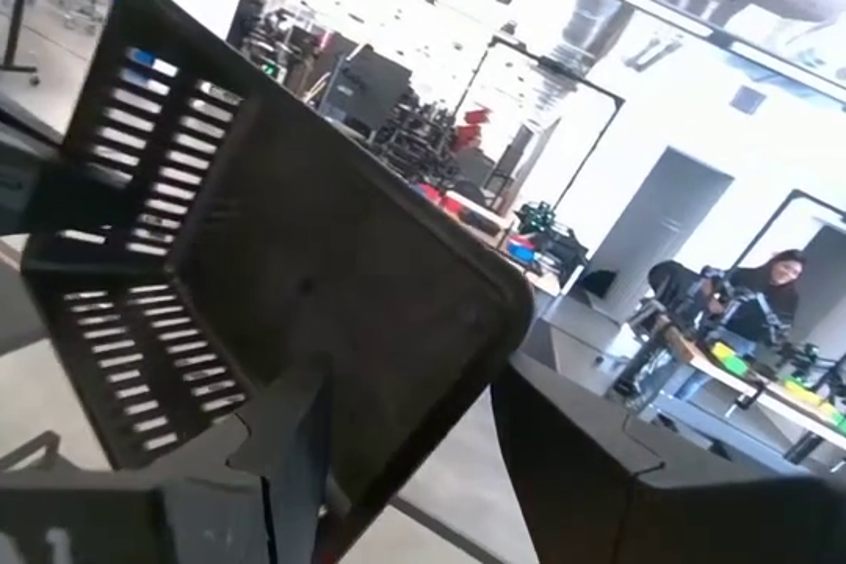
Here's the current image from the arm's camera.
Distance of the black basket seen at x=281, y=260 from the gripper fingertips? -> Approx. 0.092 m.
